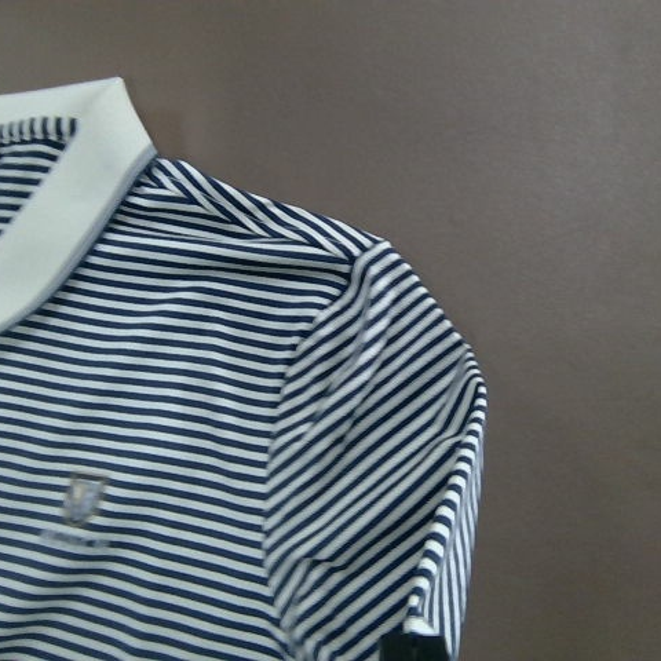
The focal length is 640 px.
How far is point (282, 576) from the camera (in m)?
0.24
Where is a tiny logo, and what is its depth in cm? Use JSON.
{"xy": [86, 488], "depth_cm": 26.5}
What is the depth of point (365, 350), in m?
0.25
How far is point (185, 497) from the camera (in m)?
0.26
